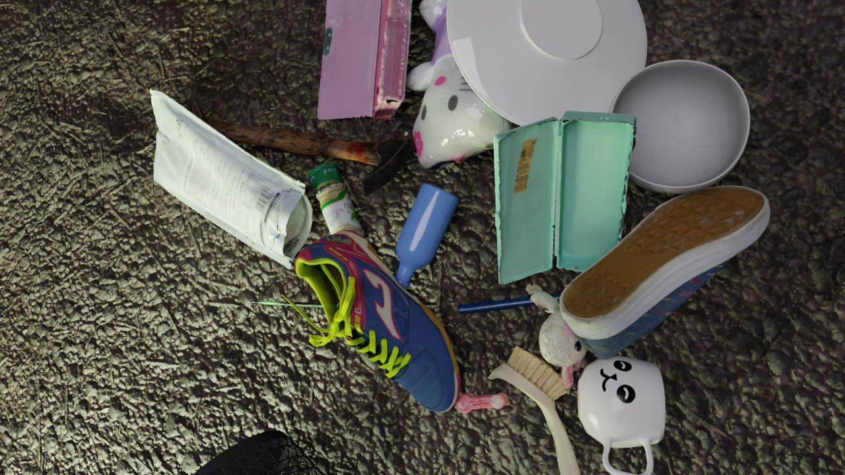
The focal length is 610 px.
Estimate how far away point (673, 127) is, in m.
0.588
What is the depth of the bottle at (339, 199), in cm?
75.3
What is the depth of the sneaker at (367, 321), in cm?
67.8
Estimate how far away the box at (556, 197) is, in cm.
60.4
